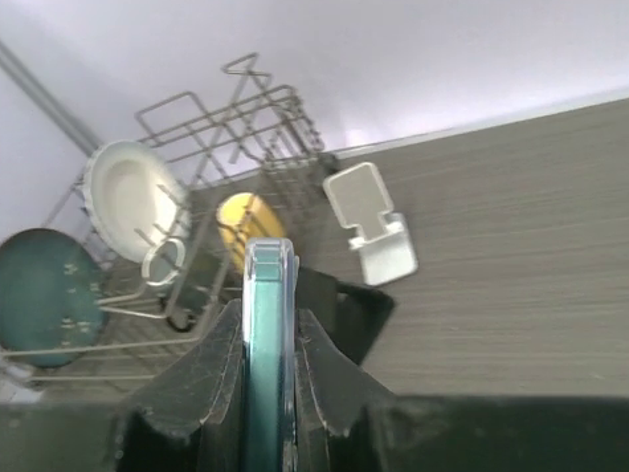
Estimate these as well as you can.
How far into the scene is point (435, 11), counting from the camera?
68.3 cm.

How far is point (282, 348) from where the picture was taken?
11.0 cm.

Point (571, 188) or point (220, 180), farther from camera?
Point (220, 180).

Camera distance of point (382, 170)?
80.4 cm.

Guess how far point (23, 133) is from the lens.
90.6 cm.

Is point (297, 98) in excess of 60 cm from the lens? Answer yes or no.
Yes.

